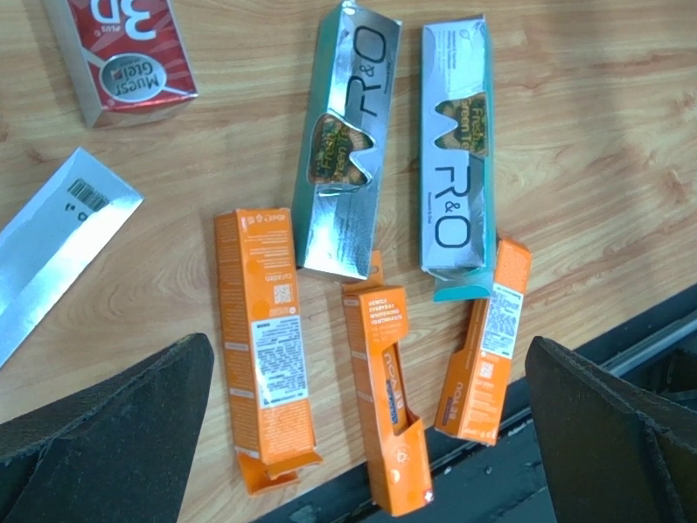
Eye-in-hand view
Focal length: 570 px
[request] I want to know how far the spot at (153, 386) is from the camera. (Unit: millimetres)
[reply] Approximately 109 millimetres
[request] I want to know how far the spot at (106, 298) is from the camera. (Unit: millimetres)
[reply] Approximately 341 millimetres
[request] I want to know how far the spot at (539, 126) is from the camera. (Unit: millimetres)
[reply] Approximately 523 millimetres
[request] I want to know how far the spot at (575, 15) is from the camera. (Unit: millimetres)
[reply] Approximately 555 millimetres
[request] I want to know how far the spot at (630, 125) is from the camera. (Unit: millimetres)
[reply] Approximately 587 millimetres
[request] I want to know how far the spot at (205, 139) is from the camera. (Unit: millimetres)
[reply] Approximately 376 millimetres
